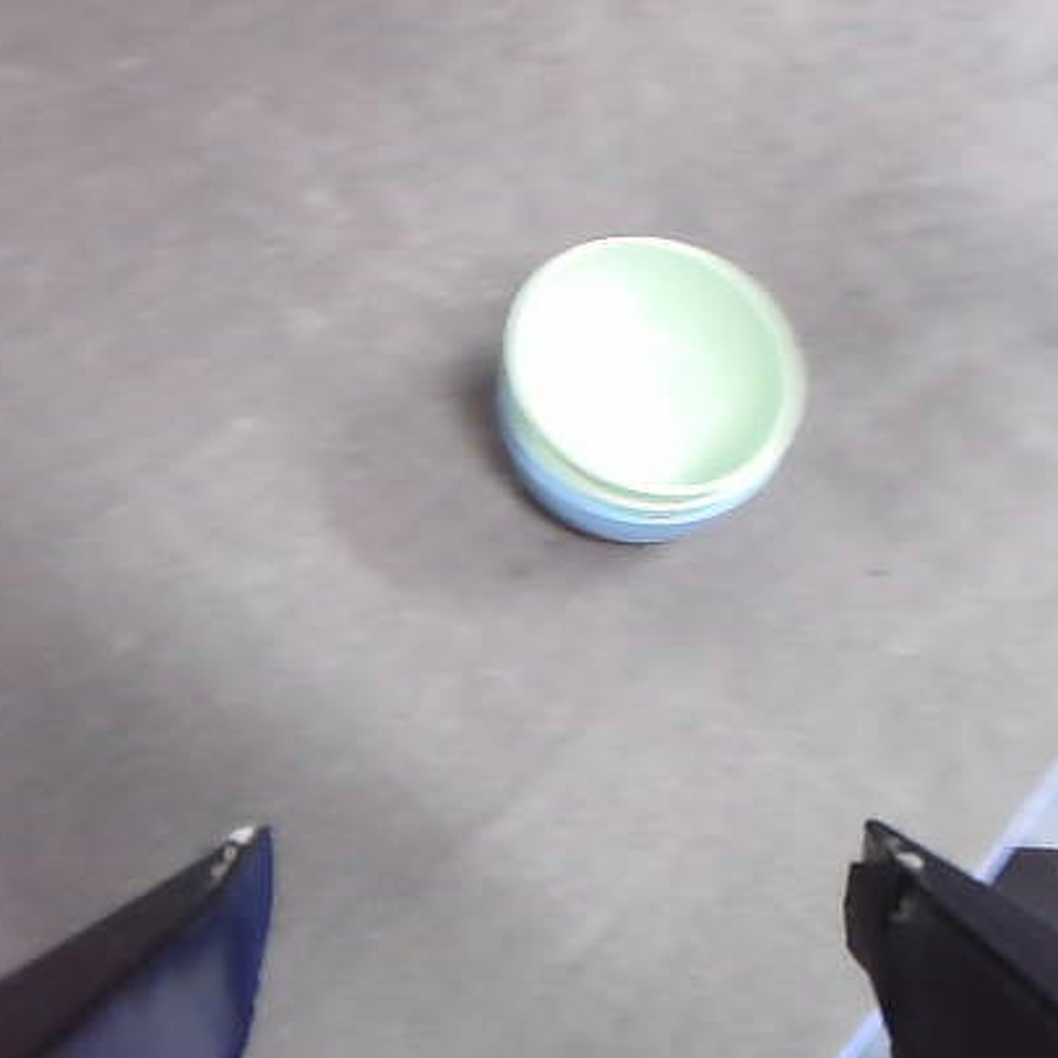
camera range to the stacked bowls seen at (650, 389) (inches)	24.6
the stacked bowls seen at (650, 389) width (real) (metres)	0.152
